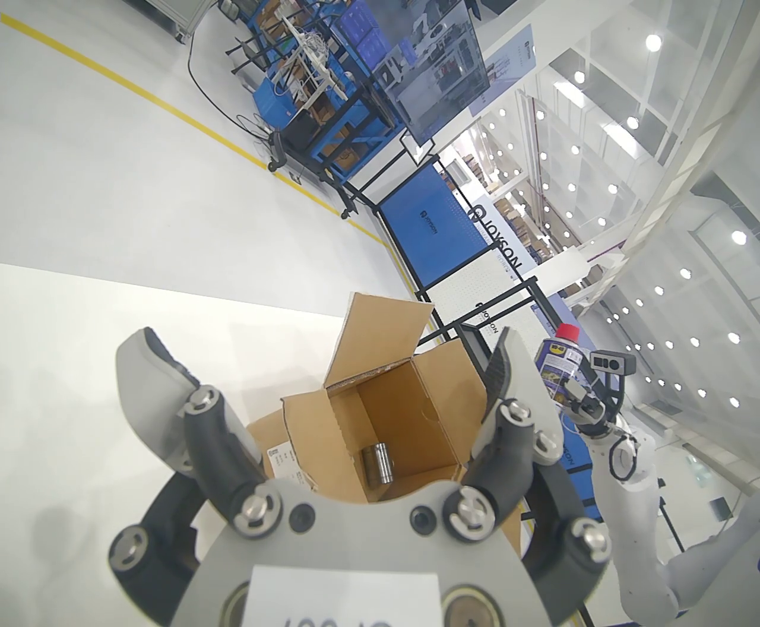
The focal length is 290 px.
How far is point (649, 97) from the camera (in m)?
3.285
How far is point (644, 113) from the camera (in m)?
3.522
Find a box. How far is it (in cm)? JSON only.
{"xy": [423, 405], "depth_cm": 58.0}
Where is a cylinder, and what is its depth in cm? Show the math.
Position in the image: (378, 466)
Endpoints: (373, 444), (382, 485)
Size in the image = sqrt((382 - 373)^2 + (485 - 444)^2) = 42 px
Physical size ≈ 7.5 cm
Depth = focal length * physical size / size in the image = 290 * 7.5 / 42 = 51.8 cm
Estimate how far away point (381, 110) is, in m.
2.485
